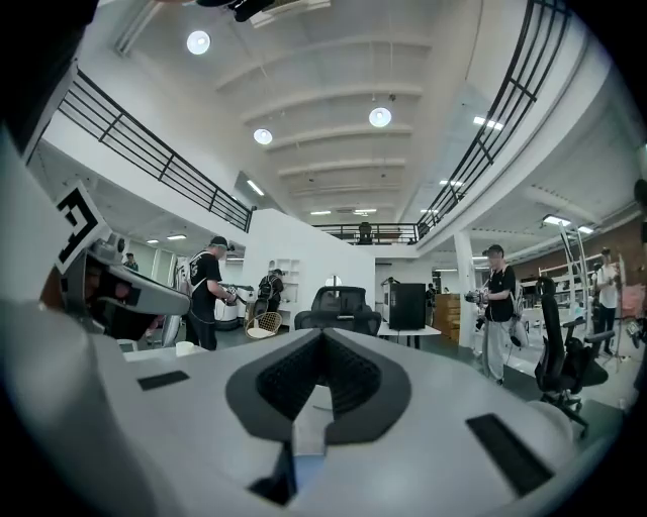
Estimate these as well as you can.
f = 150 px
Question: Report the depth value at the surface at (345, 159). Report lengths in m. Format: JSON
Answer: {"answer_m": 5.08}

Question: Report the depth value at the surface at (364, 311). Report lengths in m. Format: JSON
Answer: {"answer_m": 0.84}

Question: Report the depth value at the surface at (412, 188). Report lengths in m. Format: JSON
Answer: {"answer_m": 4.94}

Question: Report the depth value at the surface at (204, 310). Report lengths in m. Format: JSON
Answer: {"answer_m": 1.16}

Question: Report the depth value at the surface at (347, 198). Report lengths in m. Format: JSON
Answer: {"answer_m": 6.86}

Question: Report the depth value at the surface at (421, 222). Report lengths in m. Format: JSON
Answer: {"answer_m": 4.82}

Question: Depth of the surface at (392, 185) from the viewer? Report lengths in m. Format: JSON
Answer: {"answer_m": 5.79}

